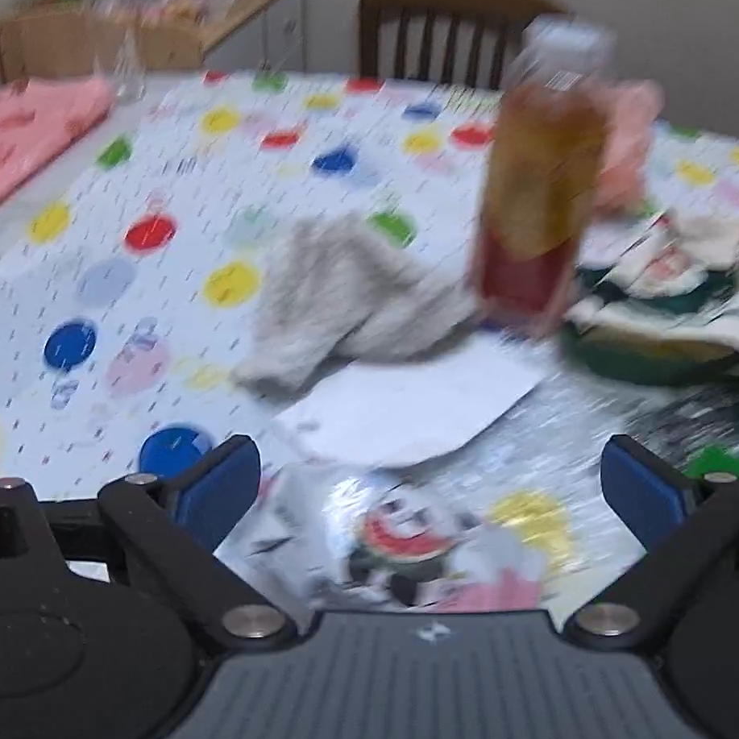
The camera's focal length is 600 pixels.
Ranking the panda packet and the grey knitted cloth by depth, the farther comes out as the grey knitted cloth.
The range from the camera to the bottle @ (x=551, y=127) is 29 cm.
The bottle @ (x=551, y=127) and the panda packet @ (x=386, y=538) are 21 cm apart.
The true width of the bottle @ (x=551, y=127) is 6 cm.
